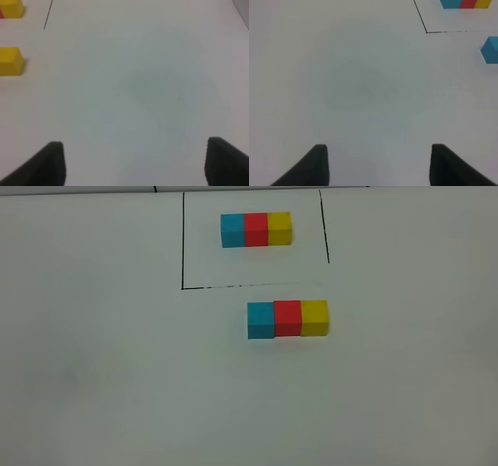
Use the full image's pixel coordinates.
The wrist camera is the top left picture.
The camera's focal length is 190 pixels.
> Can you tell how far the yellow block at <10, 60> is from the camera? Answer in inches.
14.7 in
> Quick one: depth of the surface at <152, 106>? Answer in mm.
368 mm
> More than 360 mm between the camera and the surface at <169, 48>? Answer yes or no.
yes
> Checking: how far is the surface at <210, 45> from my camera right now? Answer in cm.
46.1 cm
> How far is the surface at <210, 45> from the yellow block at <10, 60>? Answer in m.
0.428 m
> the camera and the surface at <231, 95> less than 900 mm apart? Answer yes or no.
yes
